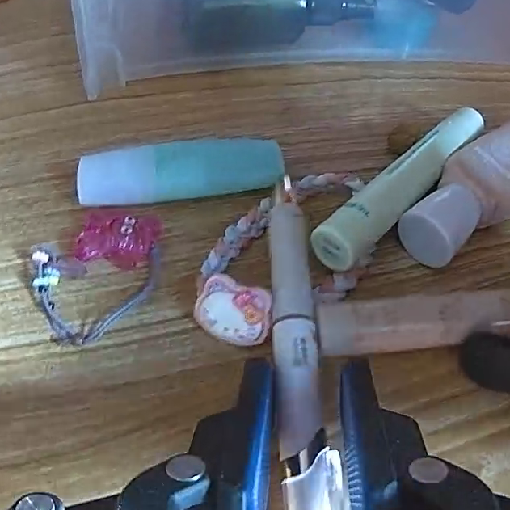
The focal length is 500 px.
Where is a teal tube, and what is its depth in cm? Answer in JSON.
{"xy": [181, 173], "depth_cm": 15.5}
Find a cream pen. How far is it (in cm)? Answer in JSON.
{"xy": [290, 262], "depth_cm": 13.8}
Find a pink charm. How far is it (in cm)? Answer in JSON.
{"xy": [116, 238], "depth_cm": 14.9}
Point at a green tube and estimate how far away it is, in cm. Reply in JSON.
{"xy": [391, 197], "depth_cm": 15.9}
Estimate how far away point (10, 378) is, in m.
0.119
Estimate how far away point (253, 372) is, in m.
0.111
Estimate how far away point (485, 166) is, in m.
0.175
